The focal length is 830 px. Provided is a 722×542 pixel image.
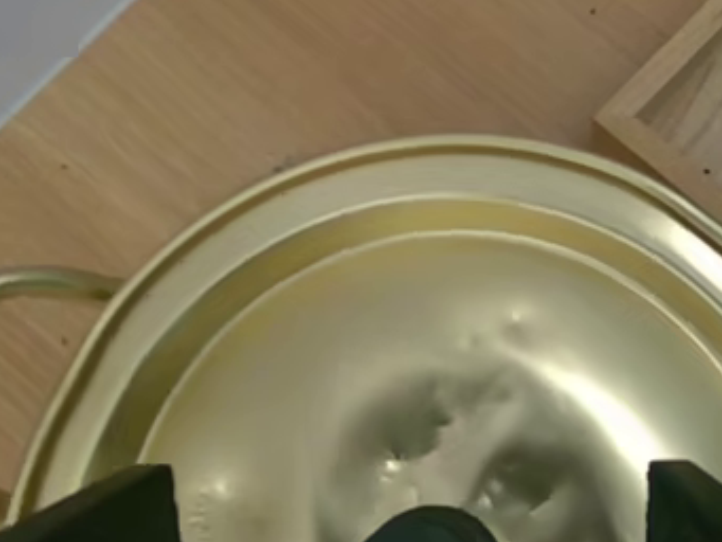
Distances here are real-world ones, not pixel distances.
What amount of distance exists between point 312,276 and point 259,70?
0.12 m

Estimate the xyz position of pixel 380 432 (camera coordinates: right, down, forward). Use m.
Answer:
(0.004, 0.031, 0.158)

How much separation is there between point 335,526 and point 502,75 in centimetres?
15.1

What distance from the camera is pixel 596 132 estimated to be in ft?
0.72

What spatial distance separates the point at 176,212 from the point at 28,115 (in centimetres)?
6.2

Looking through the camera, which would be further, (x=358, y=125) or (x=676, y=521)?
(x=358, y=125)

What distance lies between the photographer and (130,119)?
0.28 m

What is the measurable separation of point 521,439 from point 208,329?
66 millimetres

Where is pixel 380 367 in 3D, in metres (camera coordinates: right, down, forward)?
(0.004, 0.019, 0.163)

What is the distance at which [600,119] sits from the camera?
214 mm

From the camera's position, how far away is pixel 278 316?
17.1cm

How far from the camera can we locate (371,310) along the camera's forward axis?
0.548 ft

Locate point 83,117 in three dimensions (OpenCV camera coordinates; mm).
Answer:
(-86, -49, 279)

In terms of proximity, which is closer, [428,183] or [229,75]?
[428,183]

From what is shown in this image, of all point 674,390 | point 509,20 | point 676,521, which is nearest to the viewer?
point 676,521

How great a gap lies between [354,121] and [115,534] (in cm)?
17.4

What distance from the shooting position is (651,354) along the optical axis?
15.2cm

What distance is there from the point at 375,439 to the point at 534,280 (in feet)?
0.14

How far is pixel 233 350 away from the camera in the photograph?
6.71 inches

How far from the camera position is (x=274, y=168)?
0.853 ft

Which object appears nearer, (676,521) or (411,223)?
(676,521)

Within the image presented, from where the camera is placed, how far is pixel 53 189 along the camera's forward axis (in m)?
0.28

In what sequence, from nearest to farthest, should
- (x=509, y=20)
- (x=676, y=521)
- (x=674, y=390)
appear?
(x=676, y=521) < (x=674, y=390) < (x=509, y=20)
